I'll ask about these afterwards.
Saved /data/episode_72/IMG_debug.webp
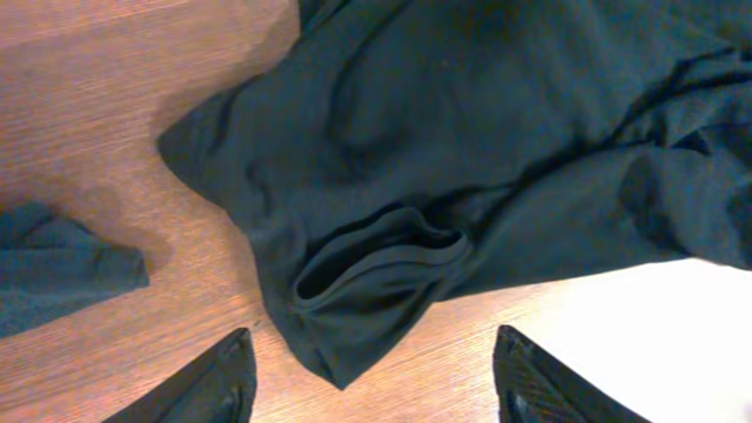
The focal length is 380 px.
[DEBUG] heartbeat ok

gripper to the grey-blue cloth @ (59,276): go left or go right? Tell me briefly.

I'm going with left.

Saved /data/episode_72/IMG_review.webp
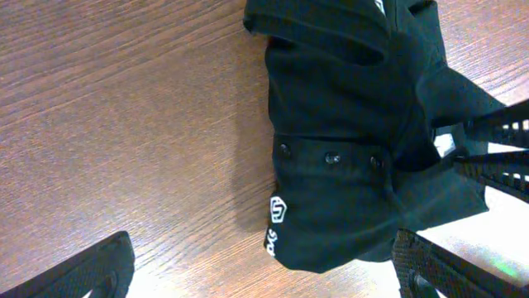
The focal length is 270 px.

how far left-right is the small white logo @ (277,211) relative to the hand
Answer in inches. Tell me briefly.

Roughly 0.4 inches to the right for the small white logo @ (277,211).

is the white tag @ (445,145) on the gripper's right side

yes

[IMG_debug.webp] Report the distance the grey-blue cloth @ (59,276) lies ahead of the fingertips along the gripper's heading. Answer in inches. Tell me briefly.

Looks like 5.3 inches.

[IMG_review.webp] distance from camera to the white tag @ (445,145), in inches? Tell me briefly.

About 10.3 inches from the camera.

